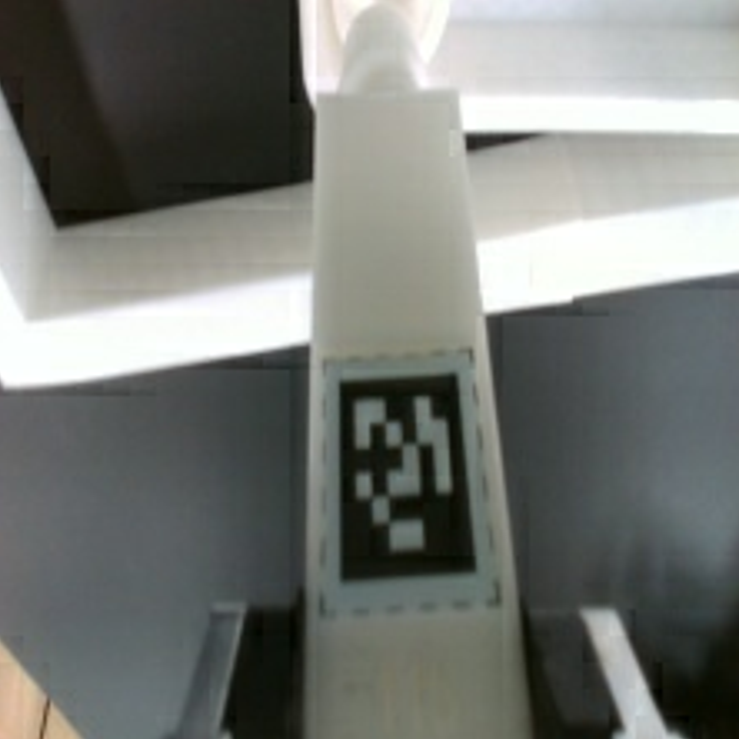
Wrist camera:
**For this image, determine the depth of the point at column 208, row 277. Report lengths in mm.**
Around 196 millimeters

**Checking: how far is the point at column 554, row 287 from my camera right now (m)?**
Around 0.19 meters

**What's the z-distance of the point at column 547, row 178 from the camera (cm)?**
Around 19 centimeters

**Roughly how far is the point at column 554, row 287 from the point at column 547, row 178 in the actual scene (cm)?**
Around 2 centimeters

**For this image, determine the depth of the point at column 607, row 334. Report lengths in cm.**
Around 25 centimeters

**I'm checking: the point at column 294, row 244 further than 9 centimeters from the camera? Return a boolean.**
True

